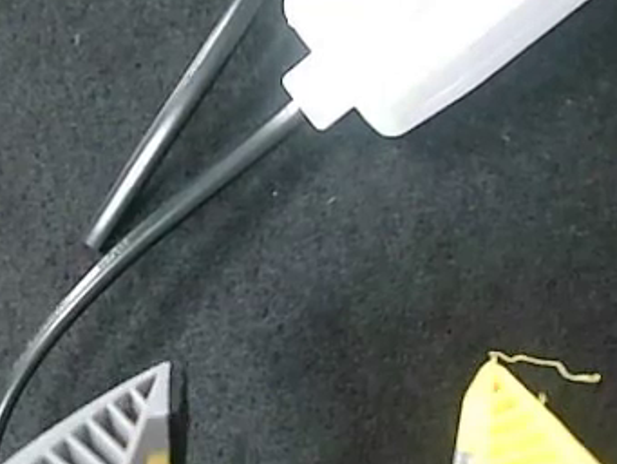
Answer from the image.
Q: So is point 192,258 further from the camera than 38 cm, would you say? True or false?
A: False.
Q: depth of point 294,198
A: Roughly 14.9 cm.
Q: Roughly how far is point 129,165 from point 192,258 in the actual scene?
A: Roughly 2.2 cm.
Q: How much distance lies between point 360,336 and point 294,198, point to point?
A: Roughly 2.8 cm.
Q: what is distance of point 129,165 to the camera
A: Roughly 15.7 cm.
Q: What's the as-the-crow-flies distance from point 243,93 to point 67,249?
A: Roughly 4.7 cm.
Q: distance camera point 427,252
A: Roughly 14.0 cm.
